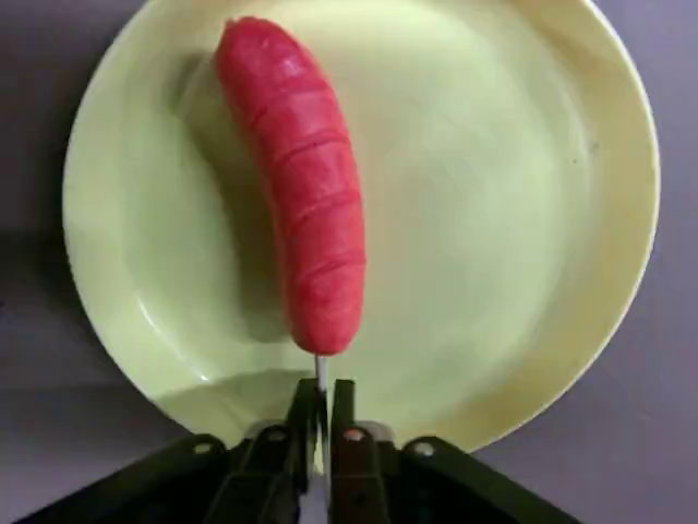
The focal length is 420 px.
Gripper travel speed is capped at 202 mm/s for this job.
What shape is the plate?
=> The plate is round.
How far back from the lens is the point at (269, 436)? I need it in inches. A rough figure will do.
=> About 4 inches from the camera.
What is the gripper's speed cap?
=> The gripper's travel speed is capped at 202 mm/s.
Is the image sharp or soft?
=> The image is a little soft, with fine detail smoothed out.
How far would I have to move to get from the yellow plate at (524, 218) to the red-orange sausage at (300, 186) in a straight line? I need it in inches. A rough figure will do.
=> About 3 inches, straight-line.
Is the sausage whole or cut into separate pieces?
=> Whole, with shallow scores
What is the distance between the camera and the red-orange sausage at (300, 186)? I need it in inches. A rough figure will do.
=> Approximately 4 inches.
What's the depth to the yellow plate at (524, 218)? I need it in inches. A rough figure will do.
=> Around 6 inches.
